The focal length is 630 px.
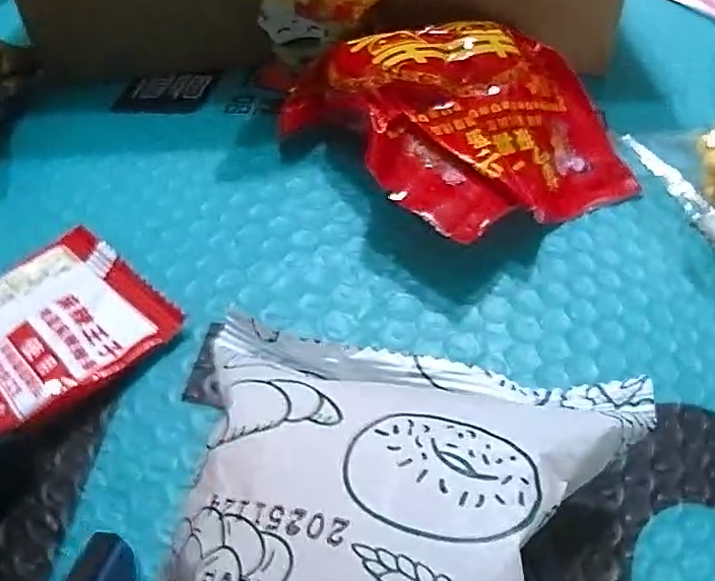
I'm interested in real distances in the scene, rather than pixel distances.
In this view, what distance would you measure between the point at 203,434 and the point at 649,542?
0.103 meters

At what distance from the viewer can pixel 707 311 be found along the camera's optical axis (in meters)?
0.156

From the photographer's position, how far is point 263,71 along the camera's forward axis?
222 mm

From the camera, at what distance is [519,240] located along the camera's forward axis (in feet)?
0.560

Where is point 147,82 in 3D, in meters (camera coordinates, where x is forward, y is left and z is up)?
(0.230, 0.081, 0.085)

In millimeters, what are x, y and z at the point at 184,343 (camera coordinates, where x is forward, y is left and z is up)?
(151, 43, -13)

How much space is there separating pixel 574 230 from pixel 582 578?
9.9 centimetres

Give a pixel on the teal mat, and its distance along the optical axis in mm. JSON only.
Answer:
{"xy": [287, 248], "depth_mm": 170}

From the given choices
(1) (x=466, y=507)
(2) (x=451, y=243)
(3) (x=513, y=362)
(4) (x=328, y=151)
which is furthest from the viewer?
(4) (x=328, y=151)

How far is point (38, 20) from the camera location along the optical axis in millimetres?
206

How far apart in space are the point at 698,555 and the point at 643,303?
2.71 inches

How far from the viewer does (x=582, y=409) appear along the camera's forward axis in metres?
0.107

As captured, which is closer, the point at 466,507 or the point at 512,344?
the point at 466,507

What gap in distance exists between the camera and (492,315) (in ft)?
0.507

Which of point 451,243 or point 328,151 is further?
point 328,151

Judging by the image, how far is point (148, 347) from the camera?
146 mm

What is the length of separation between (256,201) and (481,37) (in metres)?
0.084

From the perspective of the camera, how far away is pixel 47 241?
0.176 meters
